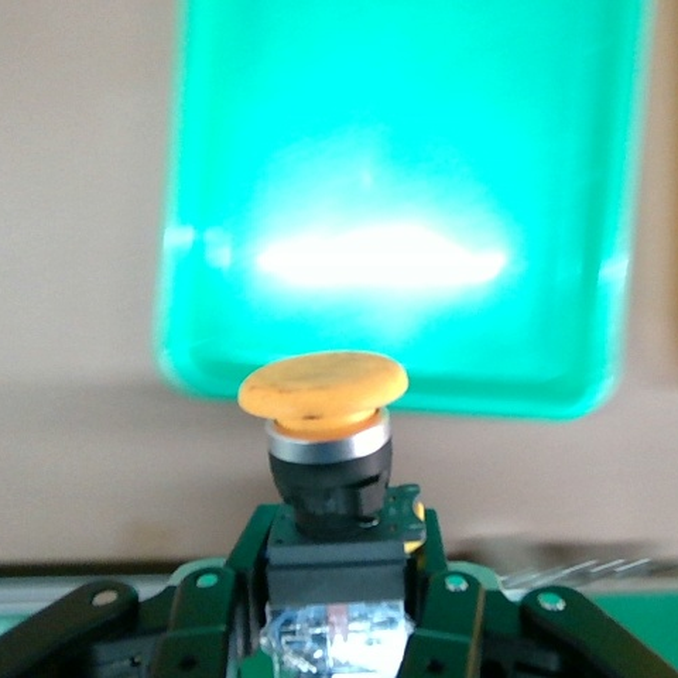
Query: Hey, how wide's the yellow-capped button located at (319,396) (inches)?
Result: 1.6 inches.
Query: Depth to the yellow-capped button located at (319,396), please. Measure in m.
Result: 0.127 metres.
